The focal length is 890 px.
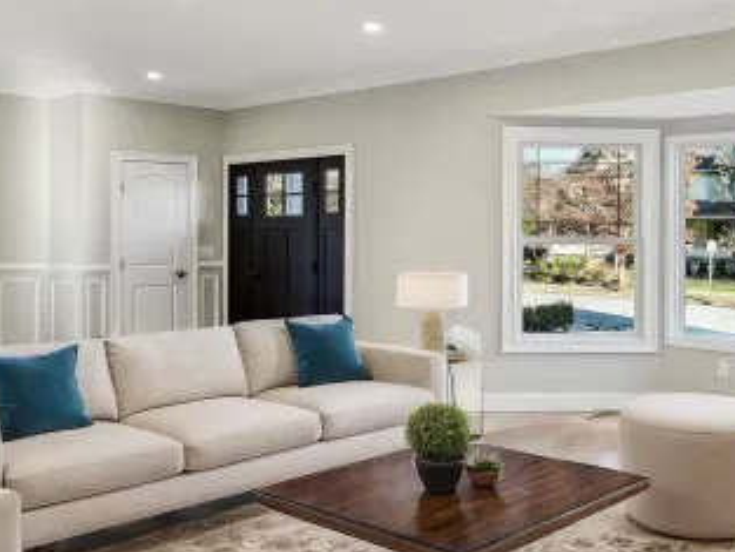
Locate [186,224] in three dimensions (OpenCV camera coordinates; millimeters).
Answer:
(-1606, -492, 8584)

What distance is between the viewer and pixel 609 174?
6218 mm

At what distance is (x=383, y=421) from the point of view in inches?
182

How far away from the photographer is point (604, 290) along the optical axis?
6268 mm

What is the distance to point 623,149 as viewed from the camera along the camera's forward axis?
618cm

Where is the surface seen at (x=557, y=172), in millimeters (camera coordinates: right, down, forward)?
(1382, -747, 6278)

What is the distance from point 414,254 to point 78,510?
3.54m

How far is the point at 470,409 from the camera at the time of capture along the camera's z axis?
5.82 metres

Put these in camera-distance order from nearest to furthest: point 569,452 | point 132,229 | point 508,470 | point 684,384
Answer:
point 508,470, point 569,452, point 684,384, point 132,229

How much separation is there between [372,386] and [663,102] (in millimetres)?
2548

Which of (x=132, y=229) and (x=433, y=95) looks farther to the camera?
(x=132, y=229)

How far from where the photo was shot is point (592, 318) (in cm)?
630

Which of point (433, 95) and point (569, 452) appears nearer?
point (569, 452)

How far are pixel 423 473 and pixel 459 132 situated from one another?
372 centimetres

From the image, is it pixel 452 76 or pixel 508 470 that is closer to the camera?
pixel 508 470

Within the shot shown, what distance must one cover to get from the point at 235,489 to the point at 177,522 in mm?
305

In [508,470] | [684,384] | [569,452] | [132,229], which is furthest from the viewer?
[132,229]

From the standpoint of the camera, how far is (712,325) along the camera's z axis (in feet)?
19.7

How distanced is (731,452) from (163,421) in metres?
2.49

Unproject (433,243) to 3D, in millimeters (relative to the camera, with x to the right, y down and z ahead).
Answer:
(508, -248, 6627)

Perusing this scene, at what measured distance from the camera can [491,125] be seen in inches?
246

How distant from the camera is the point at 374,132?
7.04 metres

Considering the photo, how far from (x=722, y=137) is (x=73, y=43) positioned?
14.3 feet
